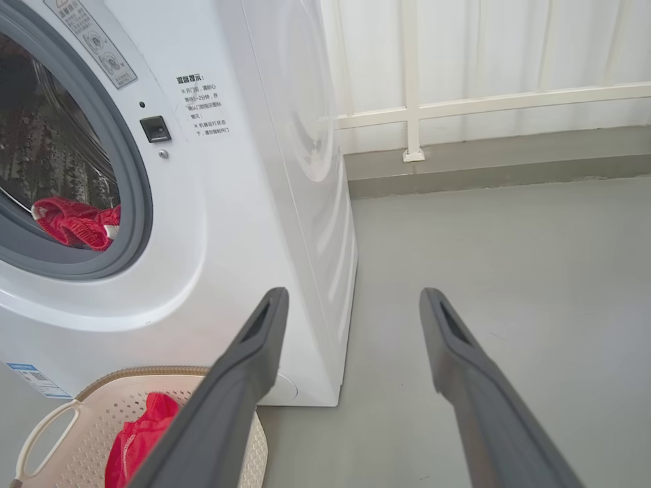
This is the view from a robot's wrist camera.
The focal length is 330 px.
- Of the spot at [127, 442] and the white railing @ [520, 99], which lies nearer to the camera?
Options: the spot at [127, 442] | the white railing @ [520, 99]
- the spot at [127, 442]
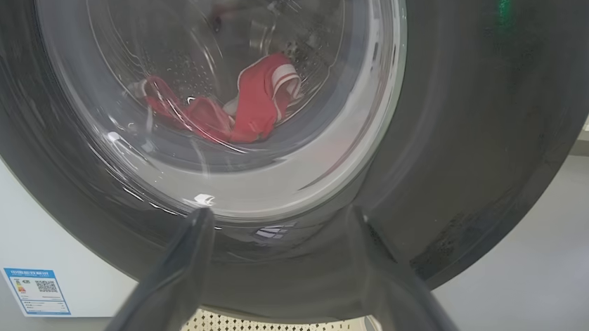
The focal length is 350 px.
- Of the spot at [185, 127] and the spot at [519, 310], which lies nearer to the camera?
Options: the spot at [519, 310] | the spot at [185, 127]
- the spot at [185, 127]
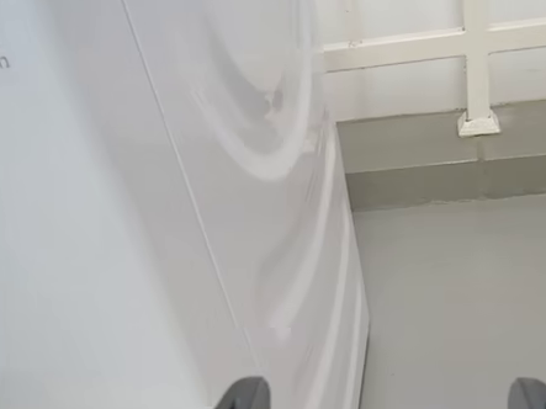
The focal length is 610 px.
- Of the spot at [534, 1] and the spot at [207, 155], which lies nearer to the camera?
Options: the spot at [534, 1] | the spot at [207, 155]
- the spot at [207, 155]
